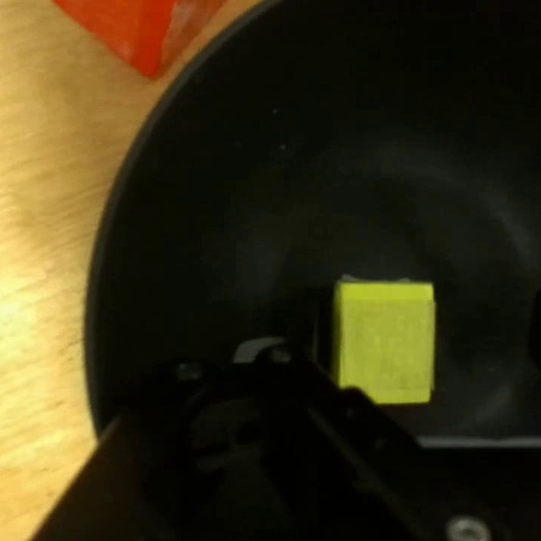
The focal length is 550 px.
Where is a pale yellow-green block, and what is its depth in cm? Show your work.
Pixel: (383, 318)
Opposite edges: (334, 341), (434, 344)
Apparent size = √((434 − 334)² + (344 − 341)²) = 100 px
Actual size ≈ 2.8 cm
Depth = focal length × actual size / apparent size = 550 × 2.8 / 100 = 15.4 cm
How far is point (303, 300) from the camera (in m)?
0.18
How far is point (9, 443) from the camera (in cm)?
16.8
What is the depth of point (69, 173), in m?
0.17
